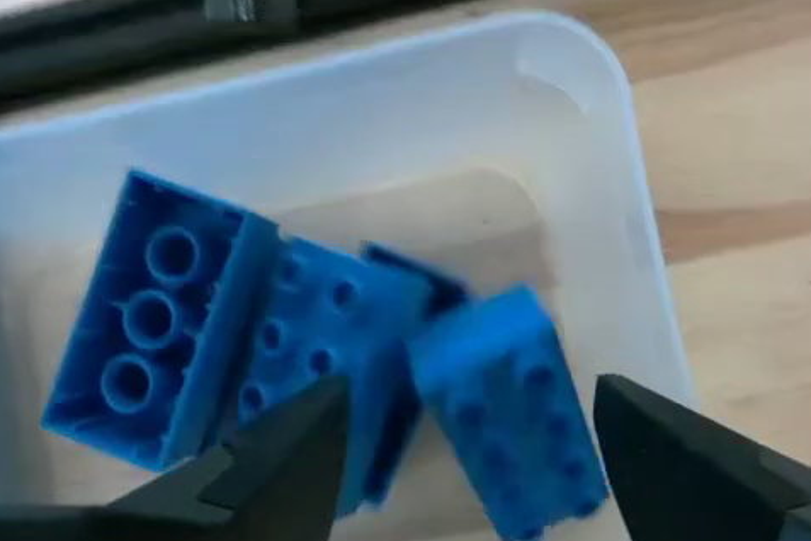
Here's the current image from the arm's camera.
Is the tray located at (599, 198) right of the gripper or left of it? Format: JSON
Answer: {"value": "right"}
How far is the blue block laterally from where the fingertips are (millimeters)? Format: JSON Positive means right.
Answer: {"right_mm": 5}
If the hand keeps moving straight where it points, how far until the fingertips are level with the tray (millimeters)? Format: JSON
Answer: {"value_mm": 72}
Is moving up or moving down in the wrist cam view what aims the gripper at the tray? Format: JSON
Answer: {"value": "up"}
